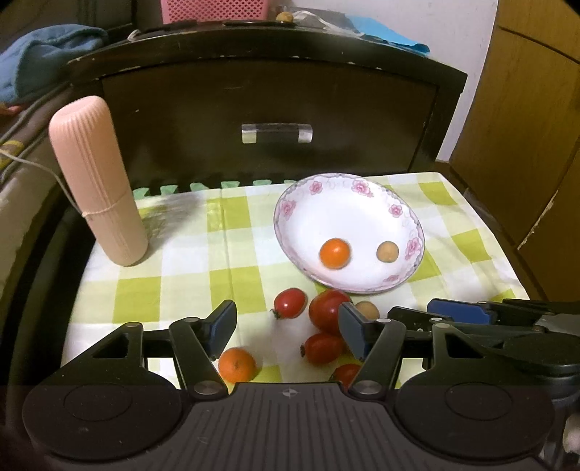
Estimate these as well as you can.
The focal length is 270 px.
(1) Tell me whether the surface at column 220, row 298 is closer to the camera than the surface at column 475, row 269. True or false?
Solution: true
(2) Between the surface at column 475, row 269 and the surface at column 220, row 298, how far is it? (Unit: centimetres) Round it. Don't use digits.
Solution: thirty-two centimetres
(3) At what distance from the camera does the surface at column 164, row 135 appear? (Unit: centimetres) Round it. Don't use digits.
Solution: thirty centimetres
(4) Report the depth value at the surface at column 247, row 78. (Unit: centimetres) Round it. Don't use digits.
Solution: twenty-seven centimetres
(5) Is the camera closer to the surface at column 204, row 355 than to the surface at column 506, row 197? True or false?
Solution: true
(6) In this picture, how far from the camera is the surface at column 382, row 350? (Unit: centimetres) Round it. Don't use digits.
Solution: eight centimetres
